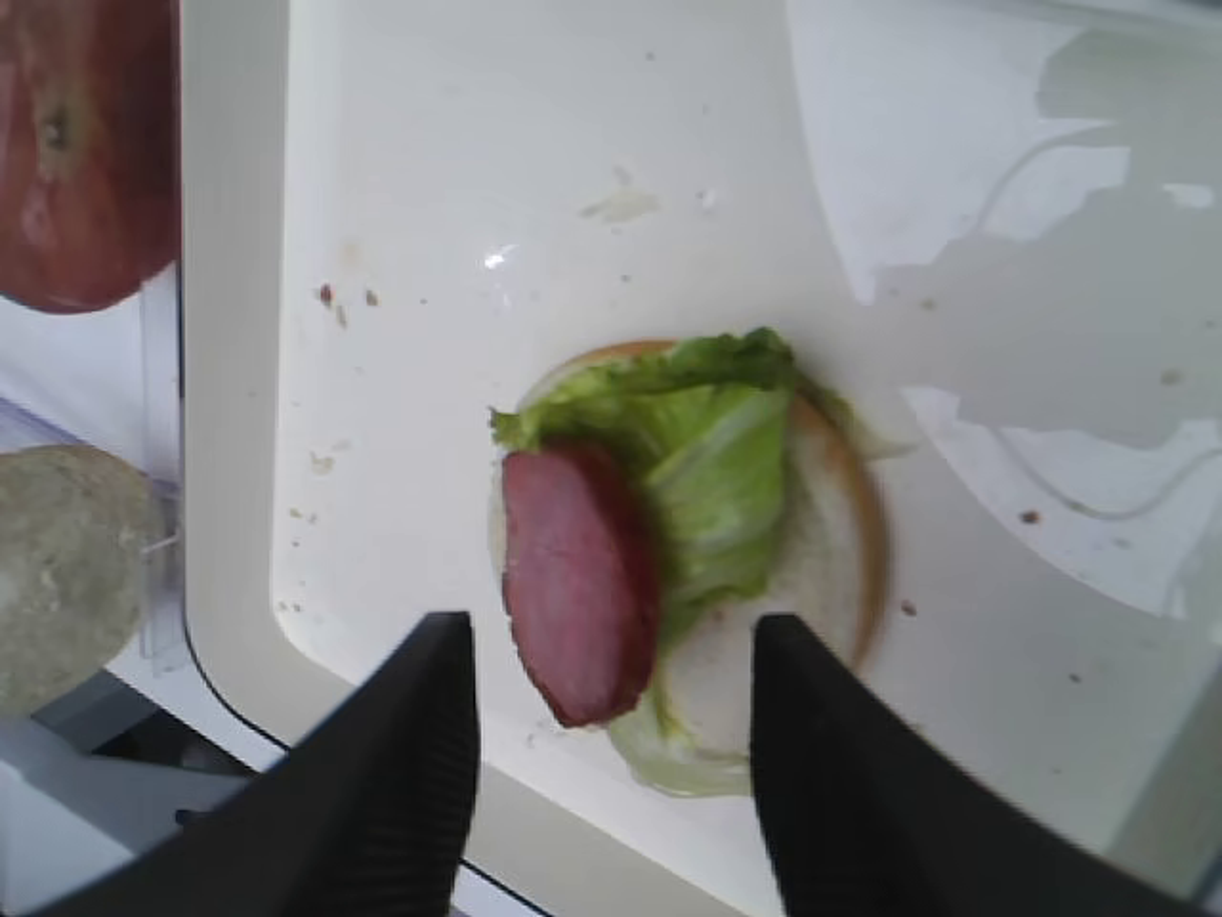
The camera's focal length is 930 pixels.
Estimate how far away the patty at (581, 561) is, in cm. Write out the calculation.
True size ~ 5.7 cm
Edges: (581, 444), (581, 726)
Apparent size = 726 - 444 = 282 px
Distance = focal length * true size / apparent size = 930 * 5.7 / 282 = 18.8 cm
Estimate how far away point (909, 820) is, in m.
0.074
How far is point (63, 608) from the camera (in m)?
0.286
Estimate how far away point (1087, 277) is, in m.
0.157
